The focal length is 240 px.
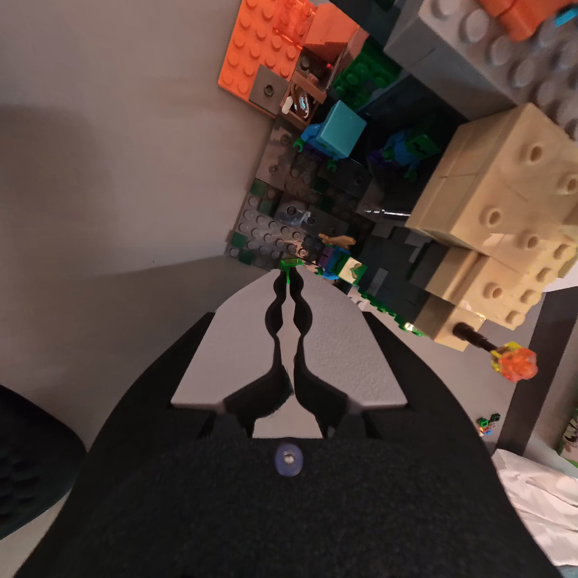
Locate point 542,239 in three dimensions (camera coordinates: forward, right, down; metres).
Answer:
(0.068, 0.072, -0.014)

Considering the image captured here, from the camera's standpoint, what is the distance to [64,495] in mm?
179

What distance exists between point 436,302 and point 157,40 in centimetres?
17.1

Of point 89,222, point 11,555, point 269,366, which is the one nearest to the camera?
point 269,366

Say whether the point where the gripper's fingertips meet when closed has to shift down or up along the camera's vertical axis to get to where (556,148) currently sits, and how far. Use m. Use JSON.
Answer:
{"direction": "up", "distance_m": 0.026}

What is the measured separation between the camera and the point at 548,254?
2.89 inches

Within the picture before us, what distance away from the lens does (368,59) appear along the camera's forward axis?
0.082m

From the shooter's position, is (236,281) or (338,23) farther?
(236,281)

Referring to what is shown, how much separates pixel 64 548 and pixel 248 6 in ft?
0.621

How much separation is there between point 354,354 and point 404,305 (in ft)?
0.159

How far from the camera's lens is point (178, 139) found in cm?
12.8

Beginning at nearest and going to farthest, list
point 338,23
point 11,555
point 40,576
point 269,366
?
point 40,576 < point 269,366 < point 338,23 < point 11,555

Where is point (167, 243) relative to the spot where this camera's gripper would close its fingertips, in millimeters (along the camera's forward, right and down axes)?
(0, -72, -18)

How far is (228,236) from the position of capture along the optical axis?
14.9 cm

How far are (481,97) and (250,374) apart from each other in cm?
9.4

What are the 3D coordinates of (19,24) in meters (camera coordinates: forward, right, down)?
(0.103, -0.115, -0.113)

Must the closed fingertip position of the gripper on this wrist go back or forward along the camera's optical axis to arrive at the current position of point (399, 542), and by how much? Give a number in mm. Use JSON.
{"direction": "back", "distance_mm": 105}

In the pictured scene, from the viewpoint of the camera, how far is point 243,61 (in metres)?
0.119

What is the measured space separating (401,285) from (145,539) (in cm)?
11.7

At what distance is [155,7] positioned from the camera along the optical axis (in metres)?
0.109

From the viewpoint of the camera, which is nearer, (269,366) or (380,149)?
(269,366)

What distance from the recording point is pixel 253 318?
0.092 metres

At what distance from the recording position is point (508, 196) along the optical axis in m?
0.062

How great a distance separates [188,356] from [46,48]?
15.2 centimetres

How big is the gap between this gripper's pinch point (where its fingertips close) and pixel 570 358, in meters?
0.321

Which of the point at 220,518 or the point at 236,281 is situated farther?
the point at 236,281

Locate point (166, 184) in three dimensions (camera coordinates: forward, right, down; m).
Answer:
(0.134, -0.068, -0.057)
